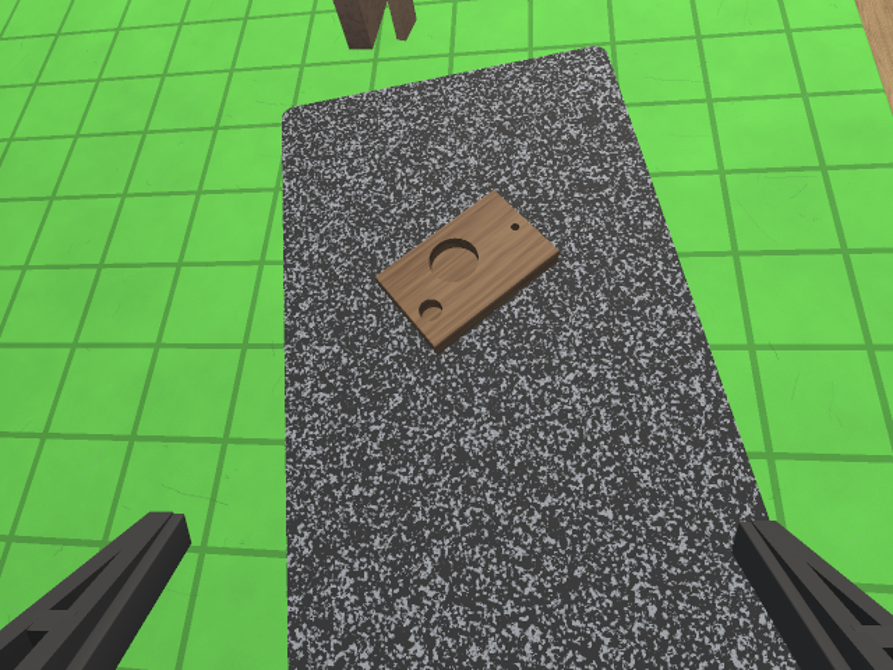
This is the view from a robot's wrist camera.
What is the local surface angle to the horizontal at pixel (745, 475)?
1°.
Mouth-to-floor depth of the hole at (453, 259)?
1 centimetre.
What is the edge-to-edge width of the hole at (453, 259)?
3 centimetres.
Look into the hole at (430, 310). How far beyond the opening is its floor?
1 centimetre.
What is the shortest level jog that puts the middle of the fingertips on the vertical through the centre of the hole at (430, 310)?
13 centimetres.
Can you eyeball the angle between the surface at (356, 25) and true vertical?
0°.
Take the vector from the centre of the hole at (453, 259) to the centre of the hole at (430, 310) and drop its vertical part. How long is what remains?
3 centimetres.
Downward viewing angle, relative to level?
66°.
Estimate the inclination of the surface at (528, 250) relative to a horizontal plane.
0°.
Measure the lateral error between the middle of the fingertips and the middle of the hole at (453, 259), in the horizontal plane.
16 centimetres.
